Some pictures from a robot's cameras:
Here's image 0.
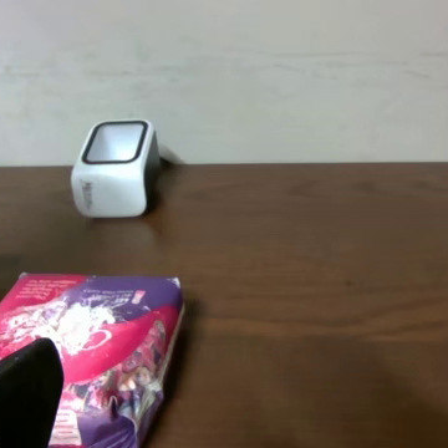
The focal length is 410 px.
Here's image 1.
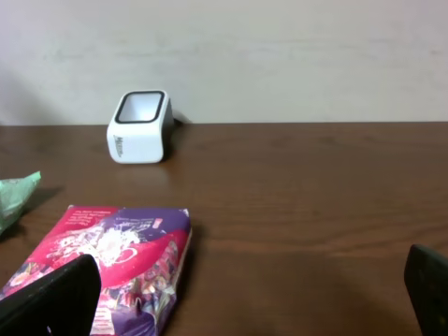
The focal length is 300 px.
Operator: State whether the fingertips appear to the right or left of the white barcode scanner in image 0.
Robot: Right.
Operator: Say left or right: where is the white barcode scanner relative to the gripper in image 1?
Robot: Left.
